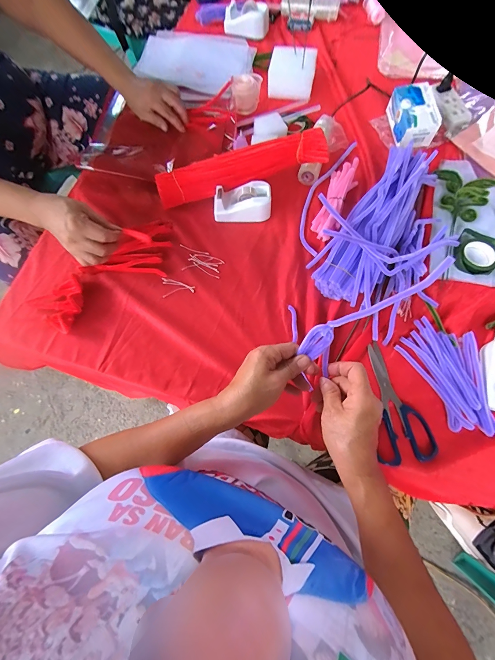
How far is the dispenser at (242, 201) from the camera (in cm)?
49.2
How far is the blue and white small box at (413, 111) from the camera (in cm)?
53.5
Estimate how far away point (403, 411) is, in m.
0.396
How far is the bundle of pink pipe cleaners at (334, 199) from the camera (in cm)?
49.7
